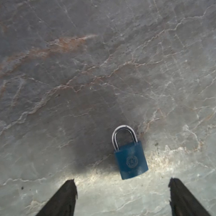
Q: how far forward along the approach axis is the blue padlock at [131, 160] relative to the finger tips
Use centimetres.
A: 2.7
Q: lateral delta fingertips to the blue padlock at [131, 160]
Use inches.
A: right: 0.4
